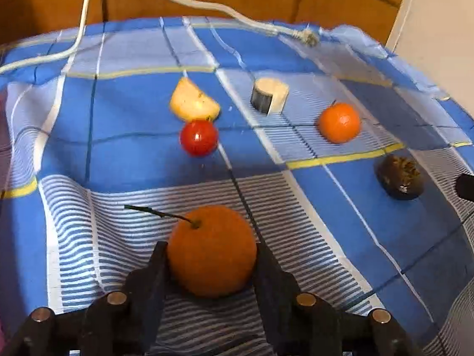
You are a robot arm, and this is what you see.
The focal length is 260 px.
1. Can the hand, opened 1.2 cm, get around the red tomato?
nope
